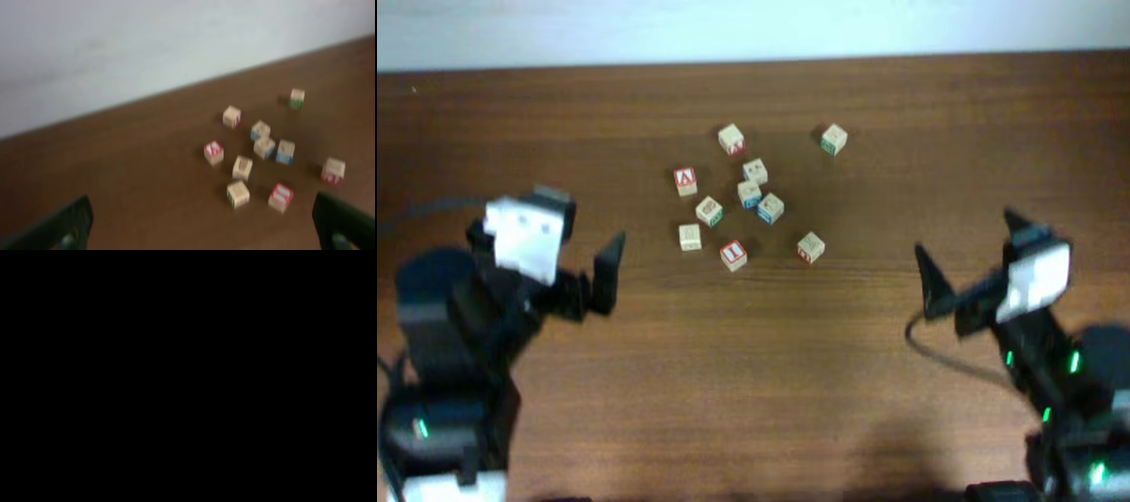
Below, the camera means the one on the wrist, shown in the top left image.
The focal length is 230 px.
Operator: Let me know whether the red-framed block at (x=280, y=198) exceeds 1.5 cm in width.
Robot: yep
